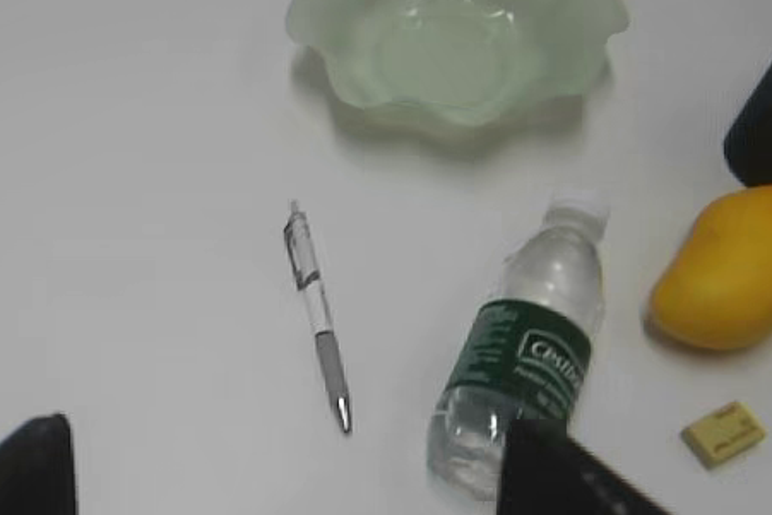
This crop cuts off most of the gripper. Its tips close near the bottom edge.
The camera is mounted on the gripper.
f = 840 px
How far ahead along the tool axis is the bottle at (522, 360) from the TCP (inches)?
9.7 in
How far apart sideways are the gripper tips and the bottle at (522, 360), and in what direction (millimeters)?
right 114 mm
